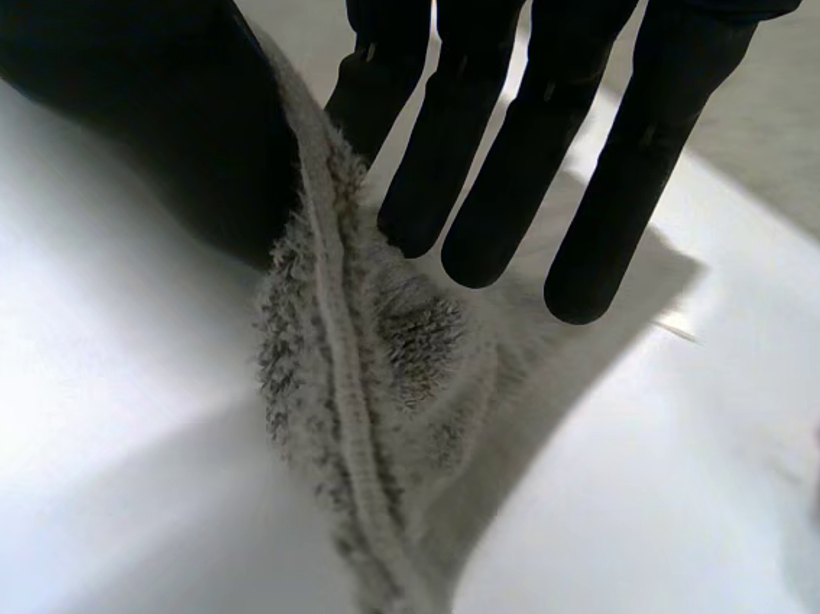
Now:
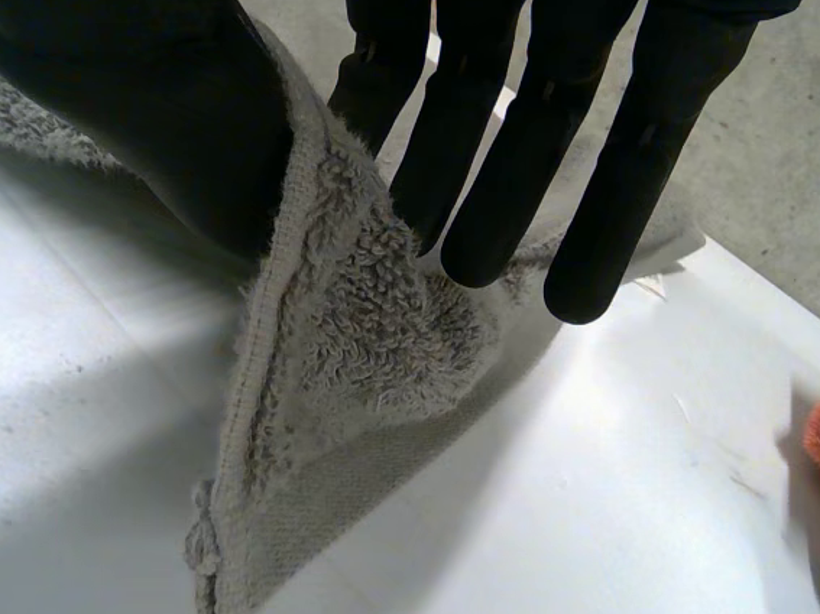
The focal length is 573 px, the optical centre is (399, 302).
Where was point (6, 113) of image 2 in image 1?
hidden
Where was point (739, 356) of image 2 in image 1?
[795, 350]
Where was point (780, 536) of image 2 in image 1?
[808, 514]
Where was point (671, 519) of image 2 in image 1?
[709, 498]
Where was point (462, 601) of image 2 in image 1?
[543, 554]
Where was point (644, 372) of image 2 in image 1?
[697, 373]
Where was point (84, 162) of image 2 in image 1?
hidden
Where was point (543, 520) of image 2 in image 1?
[603, 498]
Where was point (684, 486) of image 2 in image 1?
[724, 472]
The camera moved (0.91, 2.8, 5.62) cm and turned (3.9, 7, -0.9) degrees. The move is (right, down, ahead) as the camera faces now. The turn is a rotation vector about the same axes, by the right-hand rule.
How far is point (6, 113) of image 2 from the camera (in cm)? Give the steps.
In image 1: hidden, so can't triangulate
Estimated depth ≈ 15.2 cm
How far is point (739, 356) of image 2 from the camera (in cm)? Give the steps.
In image 1: (795, 350)
Lens distortion: small
With the camera's turn undone = (795, 350) rotated by (-3.9, -7, 0.9) degrees = (701, 390)
Parallax in x = 701 − 739 = -38 px
Pixels from centre = 701 − 399 = 302 px
Depth = (focal length × move right − pixels from centre × move ahead) / parallax = (573 × 0.91 − 302 × 5.62) / (-38) = (521.43 − 1697.24) / (-38) = -1175.81 / (-38) = 30.9 cm
